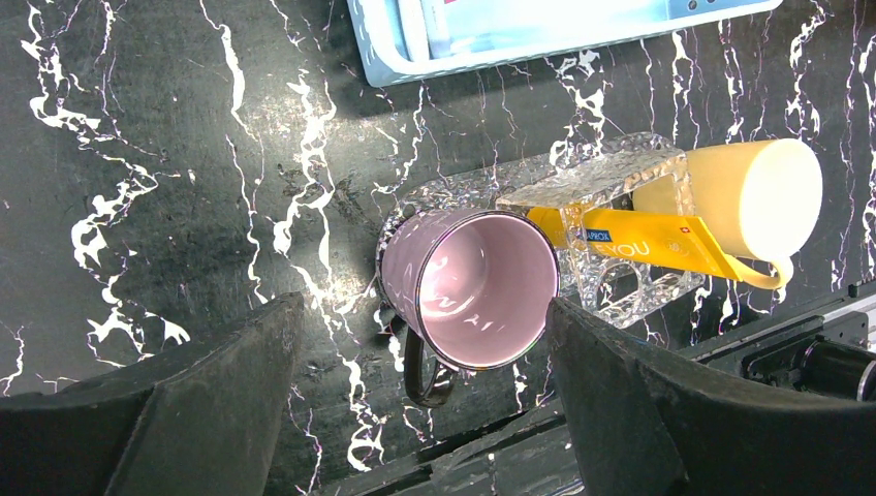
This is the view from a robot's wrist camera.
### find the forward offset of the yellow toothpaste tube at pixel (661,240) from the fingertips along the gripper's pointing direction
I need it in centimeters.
Estimated 7.2 centimeters.

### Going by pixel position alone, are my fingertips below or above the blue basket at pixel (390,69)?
The fingertips appear below the blue basket at pixel (390,69) in the camera image.

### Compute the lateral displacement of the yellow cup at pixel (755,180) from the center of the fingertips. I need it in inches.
For the yellow cup at pixel (755,180): 8.2 inches right.

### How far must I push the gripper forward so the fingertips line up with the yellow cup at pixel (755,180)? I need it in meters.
0.131 meters more.

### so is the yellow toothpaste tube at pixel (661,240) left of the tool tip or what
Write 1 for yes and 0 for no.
0

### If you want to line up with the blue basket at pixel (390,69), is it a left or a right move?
From what I can see, left.

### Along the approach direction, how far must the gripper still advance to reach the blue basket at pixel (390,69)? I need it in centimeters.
12.7 centimeters.

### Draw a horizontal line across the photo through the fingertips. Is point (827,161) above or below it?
Point (827,161) appears above the fingertips in the photo.

